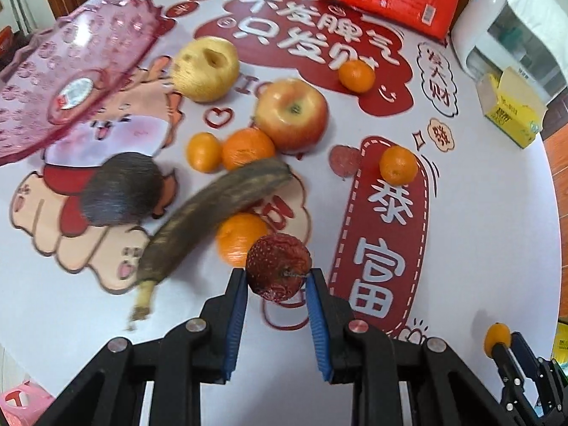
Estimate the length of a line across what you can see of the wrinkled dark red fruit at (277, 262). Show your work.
Physical size ~ 3.4 cm
Edge pixels: (262, 297), (290, 235)
Apparent size = sqrt((290 - 262)**2 + (297 - 235)**2) = 68 px
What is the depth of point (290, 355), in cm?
19.1
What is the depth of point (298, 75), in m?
0.286
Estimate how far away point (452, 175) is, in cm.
27.3
